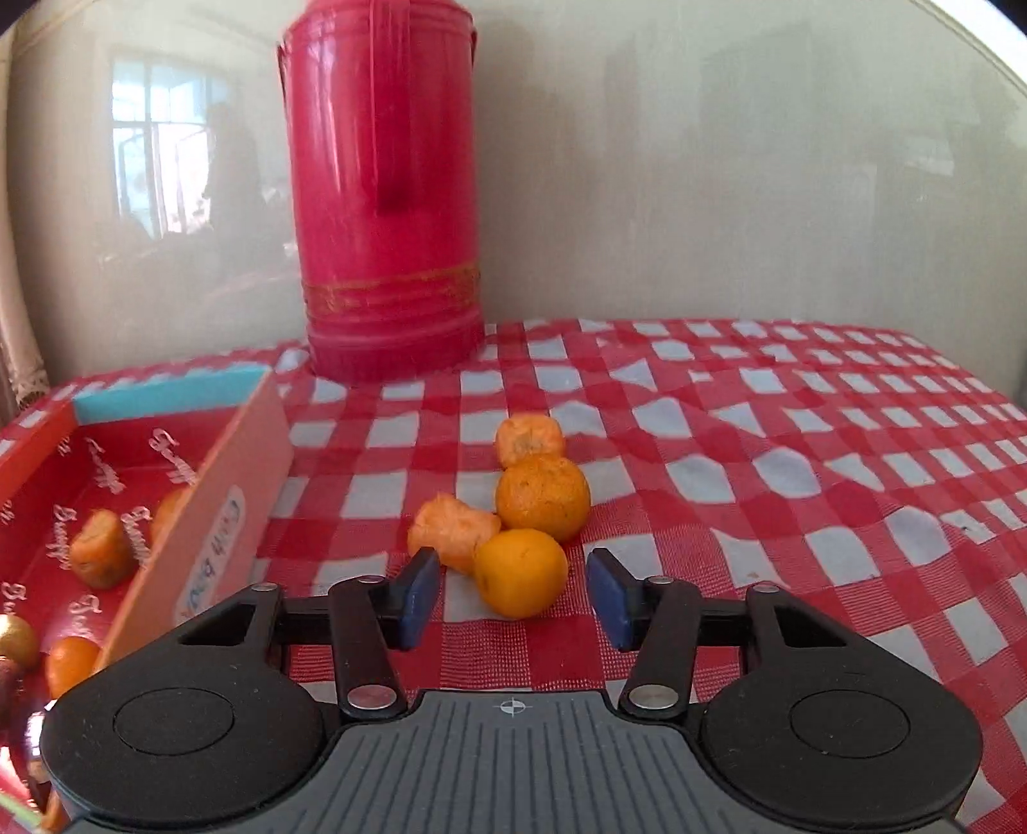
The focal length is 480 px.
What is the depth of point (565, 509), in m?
0.183
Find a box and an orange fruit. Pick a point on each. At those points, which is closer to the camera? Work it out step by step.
Box: at (119, 447), depth ≈ 23.3 cm
Orange fruit: at (522, 566), depth ≈ 15.1 cm
Depths: 15.1 < 23.3
Closer: orange fruit
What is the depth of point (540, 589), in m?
0.150
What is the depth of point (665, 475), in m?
0.234
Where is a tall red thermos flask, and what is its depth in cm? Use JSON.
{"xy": [376, 76], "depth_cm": 22.2}
